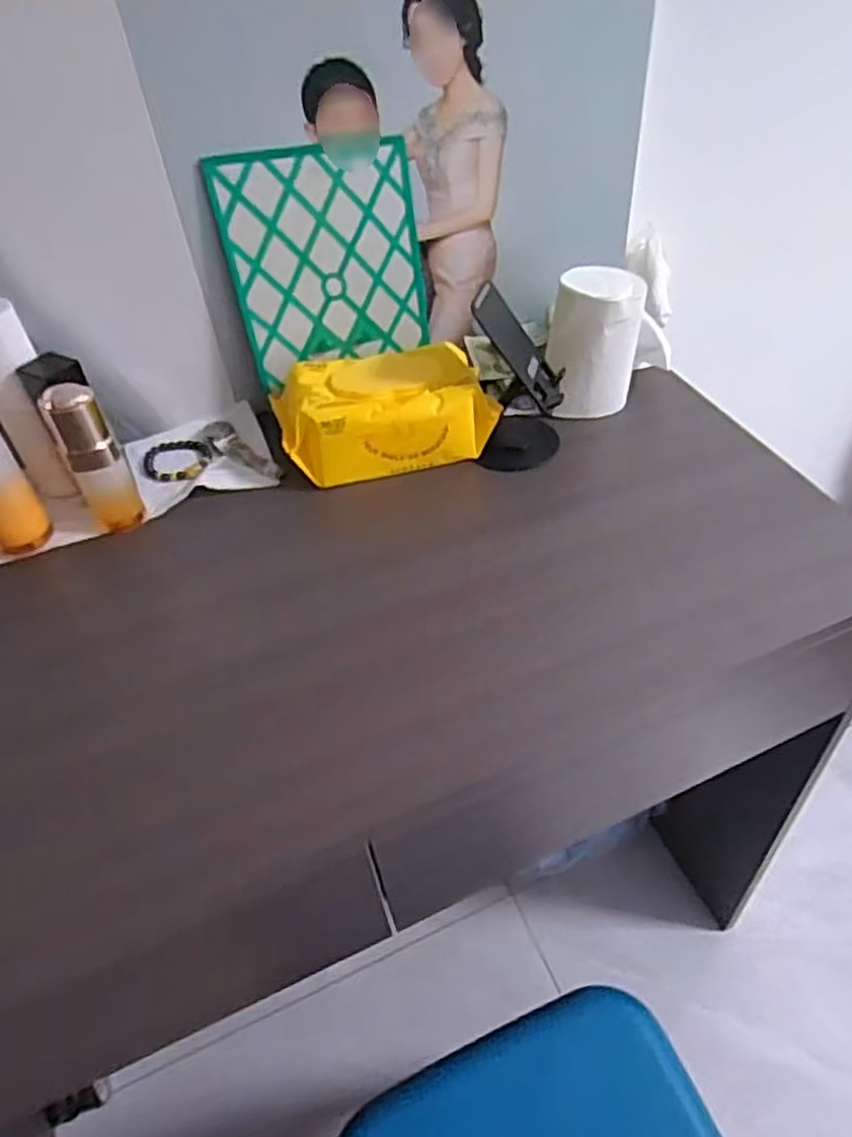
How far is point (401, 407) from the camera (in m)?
0.641
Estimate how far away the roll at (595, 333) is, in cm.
71.1
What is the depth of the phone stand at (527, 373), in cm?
66.8
